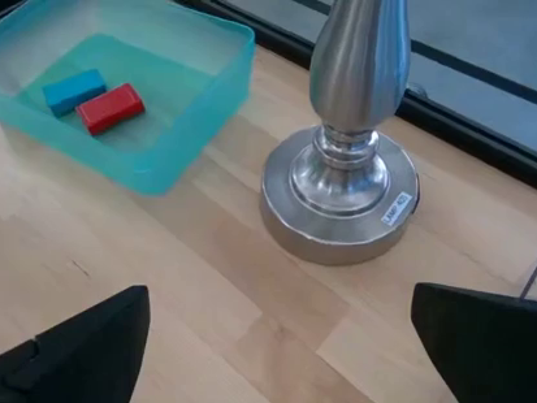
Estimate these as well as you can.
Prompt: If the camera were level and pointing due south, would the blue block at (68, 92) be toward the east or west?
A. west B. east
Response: B.

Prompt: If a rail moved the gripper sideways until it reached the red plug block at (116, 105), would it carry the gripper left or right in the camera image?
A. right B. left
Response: B.

